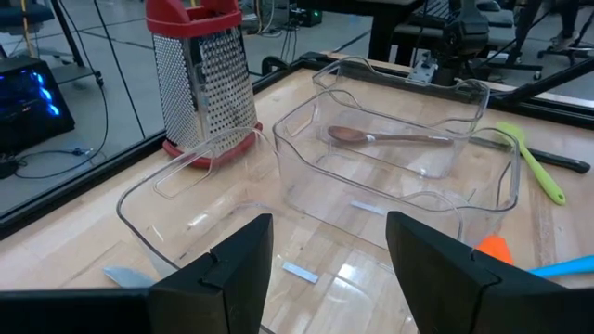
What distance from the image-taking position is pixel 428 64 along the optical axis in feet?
2.481

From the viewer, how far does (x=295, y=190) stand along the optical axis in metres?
0.423

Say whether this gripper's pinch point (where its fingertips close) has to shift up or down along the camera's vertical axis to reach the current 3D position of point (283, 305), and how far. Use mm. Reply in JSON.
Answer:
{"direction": "down", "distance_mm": 114}

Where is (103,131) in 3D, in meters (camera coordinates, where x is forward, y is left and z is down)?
(2.275, 1.495, -0.298)

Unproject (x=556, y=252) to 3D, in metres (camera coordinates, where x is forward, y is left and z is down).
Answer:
(0.354, -0.306, 0.098)

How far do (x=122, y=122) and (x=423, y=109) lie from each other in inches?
95.08

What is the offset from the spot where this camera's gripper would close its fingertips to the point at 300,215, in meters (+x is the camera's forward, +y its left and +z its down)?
(0.283, 0.009, 0.040)

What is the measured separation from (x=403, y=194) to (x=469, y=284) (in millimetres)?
387

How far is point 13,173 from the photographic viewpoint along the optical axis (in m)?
1.877

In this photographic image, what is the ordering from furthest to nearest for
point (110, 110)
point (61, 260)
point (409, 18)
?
point (110, 110), point (409, 18), point (61, 260)

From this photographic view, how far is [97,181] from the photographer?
0.431 meters

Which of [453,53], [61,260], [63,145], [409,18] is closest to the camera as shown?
[61,260]

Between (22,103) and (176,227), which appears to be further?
(22,103)

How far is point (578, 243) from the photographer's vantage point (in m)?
0.366

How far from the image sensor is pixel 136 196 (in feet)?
1.354

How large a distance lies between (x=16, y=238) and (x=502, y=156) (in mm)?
715

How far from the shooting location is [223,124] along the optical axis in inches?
17.42

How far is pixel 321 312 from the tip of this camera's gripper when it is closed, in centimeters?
21.6

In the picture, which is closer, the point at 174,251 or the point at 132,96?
the point at 174,251

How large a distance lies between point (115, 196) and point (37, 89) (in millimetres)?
2403

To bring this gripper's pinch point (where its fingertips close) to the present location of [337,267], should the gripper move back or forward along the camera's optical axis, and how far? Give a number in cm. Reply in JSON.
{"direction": "forward", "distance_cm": 22.1}

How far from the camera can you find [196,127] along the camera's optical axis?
42.0 centimetres

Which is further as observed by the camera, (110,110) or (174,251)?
(110,110)

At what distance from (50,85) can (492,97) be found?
8.976 ft

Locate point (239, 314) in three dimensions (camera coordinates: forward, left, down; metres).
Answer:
(0.070, 0.014, 0.034)

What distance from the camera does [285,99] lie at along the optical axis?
2.197ft

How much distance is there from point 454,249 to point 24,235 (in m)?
0.467
